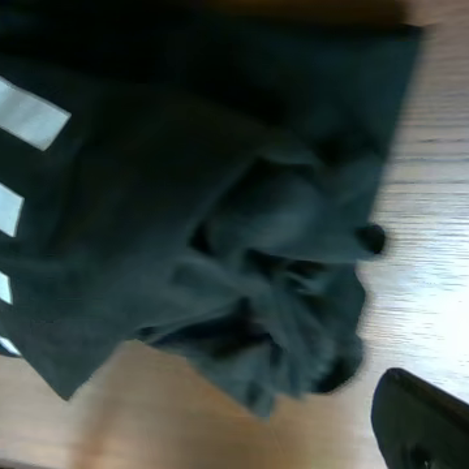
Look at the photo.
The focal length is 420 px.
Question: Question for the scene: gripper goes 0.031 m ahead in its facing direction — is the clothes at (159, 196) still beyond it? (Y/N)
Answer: Y.

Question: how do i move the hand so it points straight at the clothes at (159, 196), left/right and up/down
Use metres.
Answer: Go 0.009 m left and 0.019 m up.

